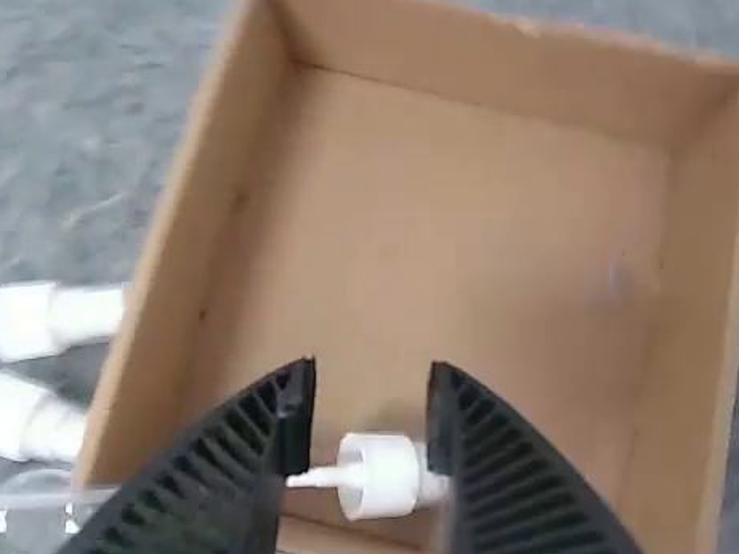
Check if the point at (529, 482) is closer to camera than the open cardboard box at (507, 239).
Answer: Yep
